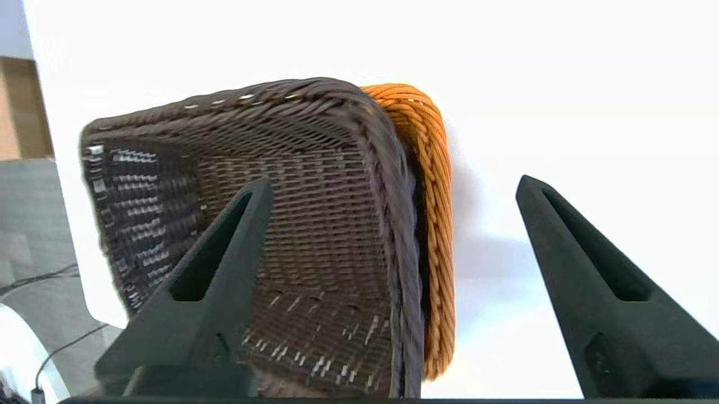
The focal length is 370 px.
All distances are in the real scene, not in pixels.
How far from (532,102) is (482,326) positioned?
180 millimetres

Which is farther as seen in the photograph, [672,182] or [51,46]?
[51,46]

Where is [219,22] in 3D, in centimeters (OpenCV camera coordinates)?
(-10.4, -18.6, 34.1)

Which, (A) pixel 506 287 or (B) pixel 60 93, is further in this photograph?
(B) pixel 60 93

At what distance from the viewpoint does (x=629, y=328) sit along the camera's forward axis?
0.229 ft

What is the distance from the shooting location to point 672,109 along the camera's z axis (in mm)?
222

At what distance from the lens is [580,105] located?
0.242 meters

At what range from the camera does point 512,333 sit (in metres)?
0.287

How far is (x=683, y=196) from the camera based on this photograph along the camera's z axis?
0.232m

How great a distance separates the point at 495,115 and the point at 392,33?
0.101 m

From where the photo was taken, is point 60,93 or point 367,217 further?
point 60,93

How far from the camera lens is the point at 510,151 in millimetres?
265

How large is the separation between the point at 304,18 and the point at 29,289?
249.0cm

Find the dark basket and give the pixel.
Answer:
[314, 224]

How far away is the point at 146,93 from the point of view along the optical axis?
39.3 cm

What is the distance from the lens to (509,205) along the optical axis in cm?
27.1

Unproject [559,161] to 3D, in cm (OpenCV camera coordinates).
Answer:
(17.0, -3.9, 25.6)

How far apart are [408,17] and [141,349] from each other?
0.287 meters
